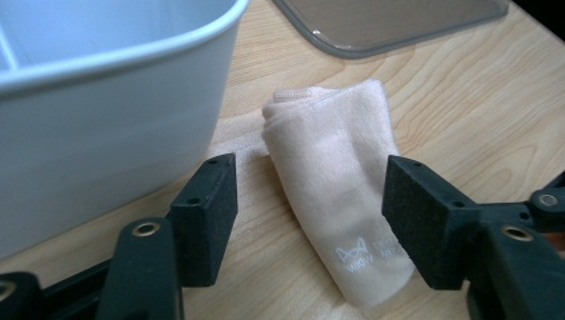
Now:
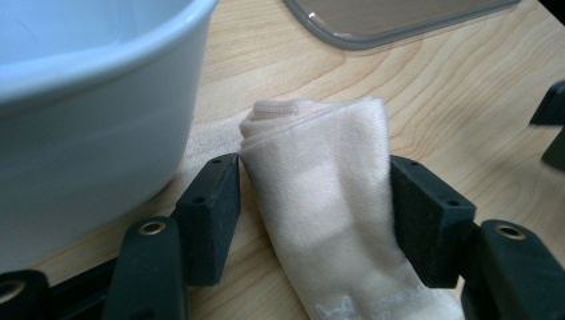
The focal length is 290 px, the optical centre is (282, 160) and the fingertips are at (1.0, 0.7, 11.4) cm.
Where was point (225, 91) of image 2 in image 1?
[243, 93]
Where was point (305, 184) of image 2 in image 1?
[325, 148]
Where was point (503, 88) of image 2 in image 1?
[492, 89]
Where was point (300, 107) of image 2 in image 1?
[313, 92]
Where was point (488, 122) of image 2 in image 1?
[479, 117]
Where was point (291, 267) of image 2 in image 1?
[310, 228]
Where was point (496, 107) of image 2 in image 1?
[486, 105]
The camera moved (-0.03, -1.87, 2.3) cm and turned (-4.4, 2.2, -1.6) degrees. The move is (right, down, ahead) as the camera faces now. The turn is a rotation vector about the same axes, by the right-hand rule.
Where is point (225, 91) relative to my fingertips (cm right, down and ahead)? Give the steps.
Match in image 1: (243, 93)
Lens distortion: small
Without the rotation = (243, 93) rotated by (4.4, -2.2, 1.6) degrees = (233, 67)
Shift in y = 67 - 91 = -24 px
Pixels from centre = 67 - 160 = -93 px
Depth = (focal length * move down - pixels from centre * move ahead) / shift = (290 * (-1.87) - (-93) * 2.3) / (-24) = (-542.3 - (-213.9)) / (-24) = -328.4 / (-24) = 13.7 cm
Right of the camera = (x - centre x) * depth / focal length = (225 - 282) * 13.7 / 290 = -2.7 cm
Down from the camera = (y - centre y) * depth / focal length = (91 - 160) * 13.7 / 290 = -3.3 cm
From the fingertips = (right, down, depth) - fingertips = (-2.7, -3.3, 13.7) - (1.0, 0.7, 11.4) = (-3.7, -4.0, 2.3) cm
Is that point where the fingertips would close? no
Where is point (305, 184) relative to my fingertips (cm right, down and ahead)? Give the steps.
Match in image 1: (325, 148)
Lens distortion: small
Without the rotation = (325, 148) rotated by (4.4, -2.2, 1.6) degrees = (315, 127)
Shift in y = 127 - 184 = -57 px
Pixels from centre = 127 - 160 = -33 px
Depth = (focal length * move down - pixels from centre * move ahead) / shift = (290 * (-1.87) - (-33) * 2.3) / (-57) = (-542.3 - (-75.9)) / (-57) = -466.4 / (-57) = 8.2 cm
Right of the camera = (x - centre x) * depth / focal length = (305 - 282) * 8.2 / 290 = 0.7 cm
Down from the camera = (y - centre y) * depth / focal length = (184 - 160) * 8.2 / 290 = 0.7 cm
From the fingertips = (right, down, depth) - fingertips = (0.7, 0.7, 8.2) - (1.0, 0.7, 11.4) = (-0.3, 0.0, -3.2) cm
Is that point where the fingertips would close? maybe
